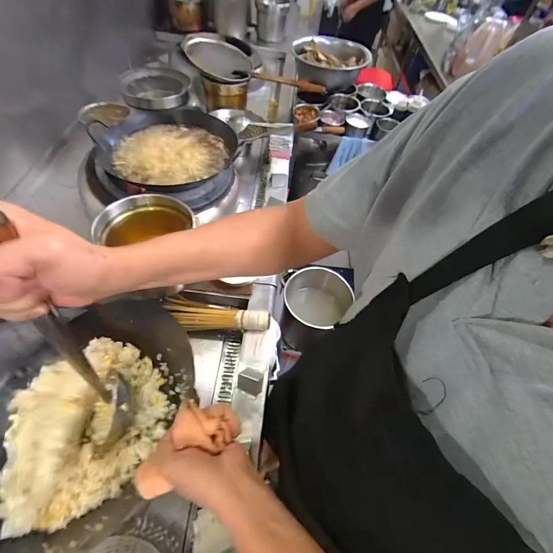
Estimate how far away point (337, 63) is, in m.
1.271
